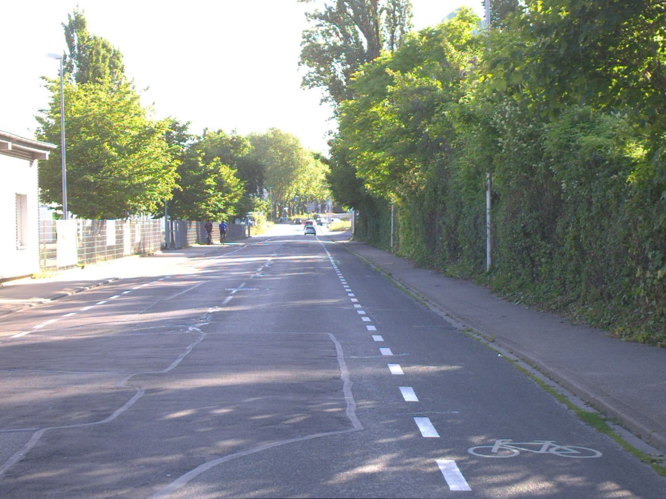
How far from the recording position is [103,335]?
66.3 ft

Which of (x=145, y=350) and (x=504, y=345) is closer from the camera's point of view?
(x=145, y=350)

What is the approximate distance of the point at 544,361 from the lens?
15.7 meters

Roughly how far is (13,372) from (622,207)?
943cm

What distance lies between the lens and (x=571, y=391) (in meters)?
13.5

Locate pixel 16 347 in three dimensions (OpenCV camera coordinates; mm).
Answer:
(-4155, 1277, 18663)

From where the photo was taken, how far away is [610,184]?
70.1 feet

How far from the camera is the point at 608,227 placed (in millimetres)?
21231

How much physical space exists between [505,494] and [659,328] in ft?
30.4

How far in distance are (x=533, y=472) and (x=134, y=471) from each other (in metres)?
2.53

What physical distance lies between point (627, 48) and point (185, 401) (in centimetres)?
777

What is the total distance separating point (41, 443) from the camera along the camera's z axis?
33.4ft

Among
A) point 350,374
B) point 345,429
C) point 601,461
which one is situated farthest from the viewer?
point 350,374

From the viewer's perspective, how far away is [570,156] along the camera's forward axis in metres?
22.9

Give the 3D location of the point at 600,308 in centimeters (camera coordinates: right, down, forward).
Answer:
(405, 89, 2162)

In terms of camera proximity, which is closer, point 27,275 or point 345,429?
point 345,429

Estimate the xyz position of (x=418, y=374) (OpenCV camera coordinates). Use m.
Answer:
(0.88, 1.28, 14.65)

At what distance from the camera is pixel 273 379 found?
13877mm

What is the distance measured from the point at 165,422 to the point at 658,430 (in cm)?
374

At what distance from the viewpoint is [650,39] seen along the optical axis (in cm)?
1732

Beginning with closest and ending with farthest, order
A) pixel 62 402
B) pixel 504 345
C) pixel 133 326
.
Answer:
pixel 62 402 → pixel 504 345 → pixel 133 326

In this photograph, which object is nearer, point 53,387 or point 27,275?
point 53,387

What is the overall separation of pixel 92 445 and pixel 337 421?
84.6 inches
